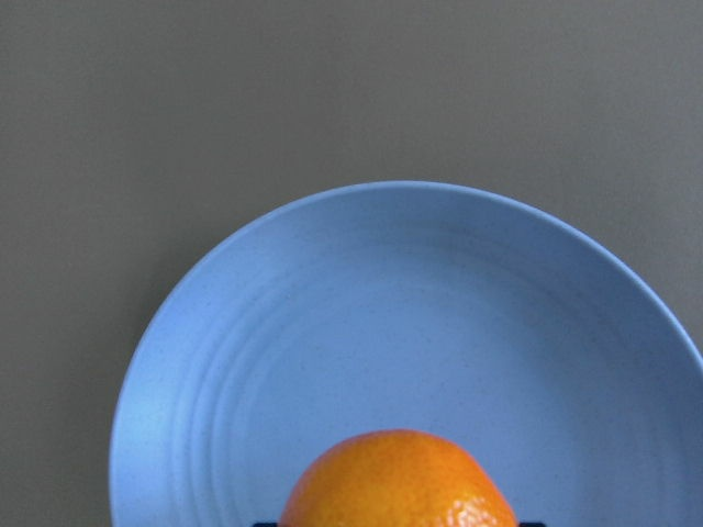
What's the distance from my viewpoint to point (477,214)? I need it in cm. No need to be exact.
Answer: Close to 19 cm.
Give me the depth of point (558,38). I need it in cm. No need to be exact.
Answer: Close to 21 cm.
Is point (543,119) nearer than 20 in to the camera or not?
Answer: Yes.
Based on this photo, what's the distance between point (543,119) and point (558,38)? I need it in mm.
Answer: ~33 mm
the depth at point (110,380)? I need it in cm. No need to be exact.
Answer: Estimated at 24 cm.
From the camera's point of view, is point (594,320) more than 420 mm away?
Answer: No.
